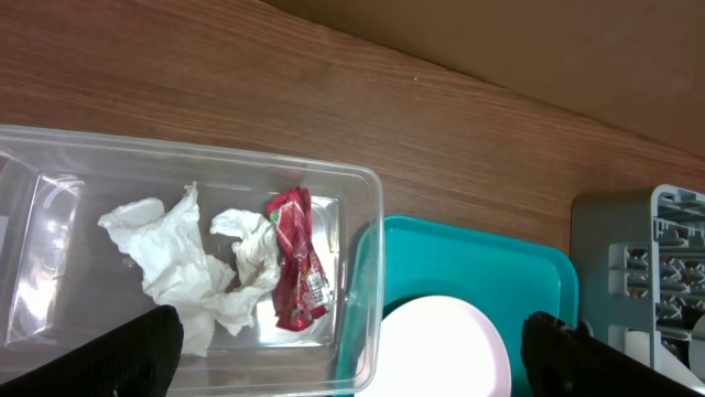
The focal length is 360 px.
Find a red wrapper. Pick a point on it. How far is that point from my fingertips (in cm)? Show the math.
Where the fingertips would meet: pixel (351, 326), depth ~ 9.5 cm
Red wrapper: pixel (300, 293), depth ~ 34.3 cm
Ahead = object depth - fingertip depth = 34.3 - 9.5 = 24.8 cm
Right of the fingertips ~ -5.1 cm
Down from the fingertips ~ 5.7 cm
Total distance = sqrt(ahead**2 + right**2 + down**2) = sqrt(24.8**2 + (-5.1)**2 + 5.7**2) = 26.0 cm
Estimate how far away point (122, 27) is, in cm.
37.6
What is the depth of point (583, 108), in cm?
51.5
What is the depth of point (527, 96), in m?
0.512
